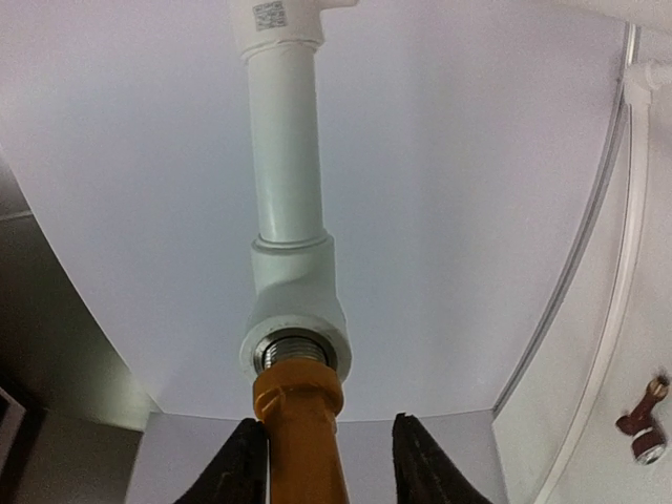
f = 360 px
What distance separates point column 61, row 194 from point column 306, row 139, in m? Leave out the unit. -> 0.555
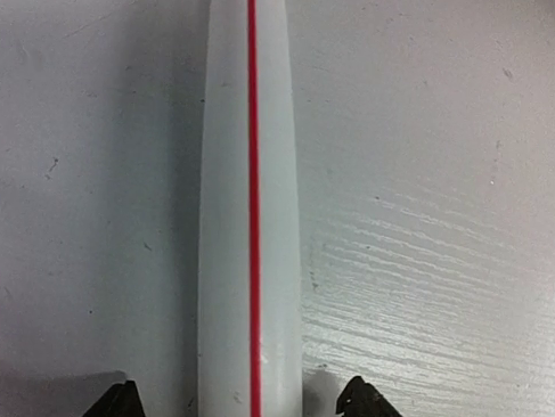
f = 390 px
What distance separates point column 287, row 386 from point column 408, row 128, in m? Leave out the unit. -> 0.096
